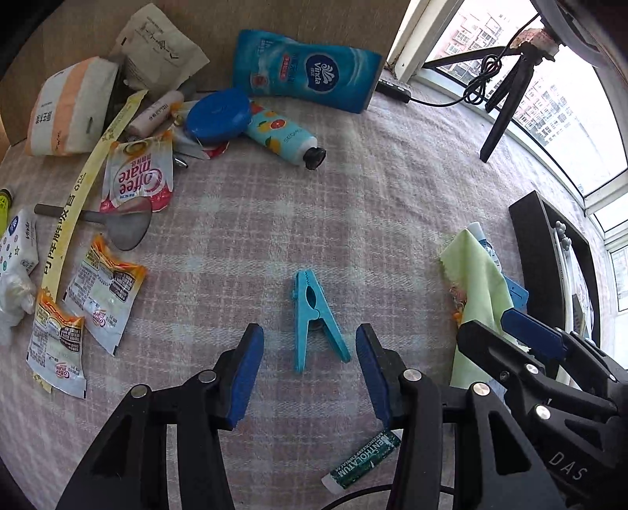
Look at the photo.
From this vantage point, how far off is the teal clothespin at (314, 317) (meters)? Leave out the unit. 0.123
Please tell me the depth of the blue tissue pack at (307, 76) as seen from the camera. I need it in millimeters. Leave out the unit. 157
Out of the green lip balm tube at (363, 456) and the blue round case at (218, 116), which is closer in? green lip balm tube
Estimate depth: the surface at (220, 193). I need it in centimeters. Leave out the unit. 14.3
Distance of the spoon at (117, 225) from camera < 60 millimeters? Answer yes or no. no
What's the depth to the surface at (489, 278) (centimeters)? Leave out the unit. 13.6
